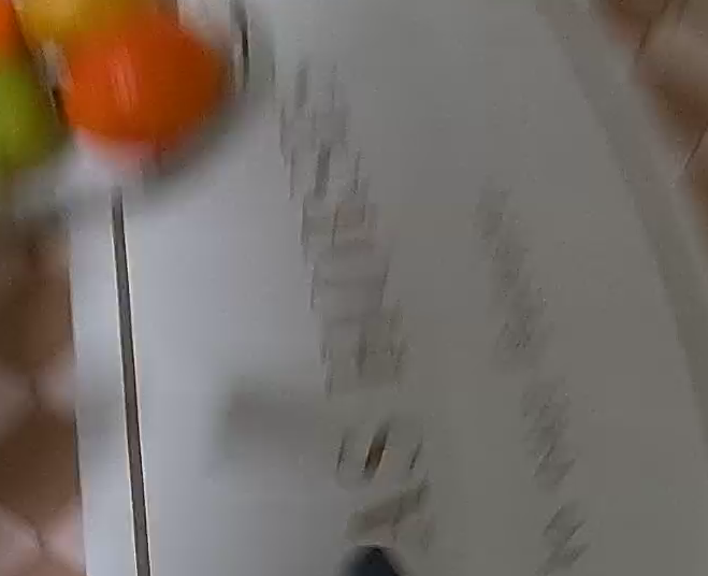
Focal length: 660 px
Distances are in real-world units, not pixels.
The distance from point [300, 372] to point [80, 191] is 0.12 m.
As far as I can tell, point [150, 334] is 0.24 m from the camera.
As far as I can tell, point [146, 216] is 0.26 m from the camera.
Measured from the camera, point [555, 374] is 0.24 m away.
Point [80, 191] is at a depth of 0.26 m.
